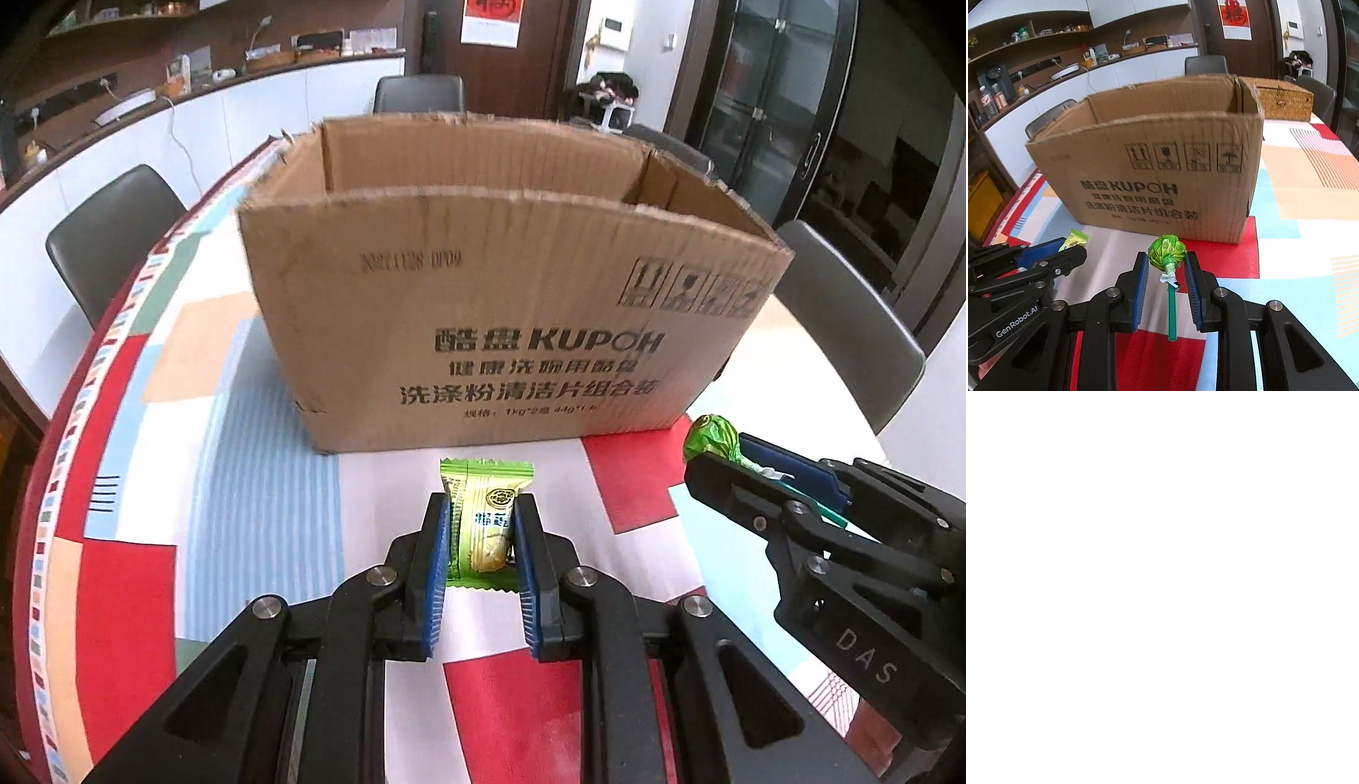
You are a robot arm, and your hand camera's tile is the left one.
**Question:** How far off is the small green-wrapped candy packet near (485, 519) from whoever took this picture?
**Answer:** 11.5 centimeters

**Question:** For the open brown cardboard box near (503, 285) and the spot at (577, 95), which is farther from the camera?
**Answer:** the spot at (577, 95)

**Question:** Roughly how much farther back than the spot at (279, 220) is the spot at (357, 280)?
**Answer:** 2.3 centimeters

**Question:** Is the spot at (724, 403) more in the foreground than the spot at (413, 355)? Reply YES or NO.
**Answer:** NO

**Question:** between the spot at (724, 305) and the spot at (604, 428) which is further from camera
**Answer:** the spot at (604, 428)

**Question:** Distance of the spot at (577, 95) relative to the open brown cardboard box near (503, 285)?
**Answer:** 236.4 centimeters

